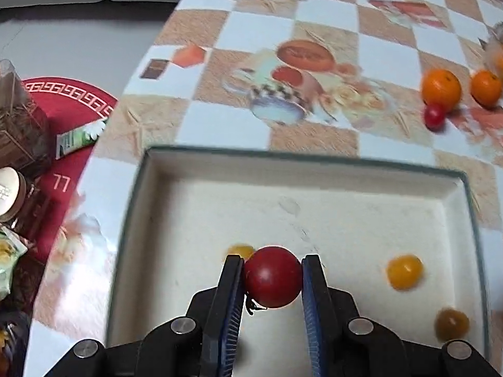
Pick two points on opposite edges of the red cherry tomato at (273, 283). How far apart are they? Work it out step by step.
Real span ≈ 2.3 cm
Endpoints: (272, 246), (274, 307)
Span in pixels = √((274 - 272)² + (307 - 246)²) = 61 px
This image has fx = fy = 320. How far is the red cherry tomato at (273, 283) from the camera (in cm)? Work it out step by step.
Depth = focal length · real span / span in pixels = 320 · 2.3 / 61 = 12.1 cm
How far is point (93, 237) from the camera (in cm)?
18.8
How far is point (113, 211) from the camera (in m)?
0.197
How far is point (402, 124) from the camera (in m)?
0.249
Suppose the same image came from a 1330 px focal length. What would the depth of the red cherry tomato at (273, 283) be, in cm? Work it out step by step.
Depth = focal length · real span / span in pixels = 1330 · 2.3 / 61 = 50.1 cm
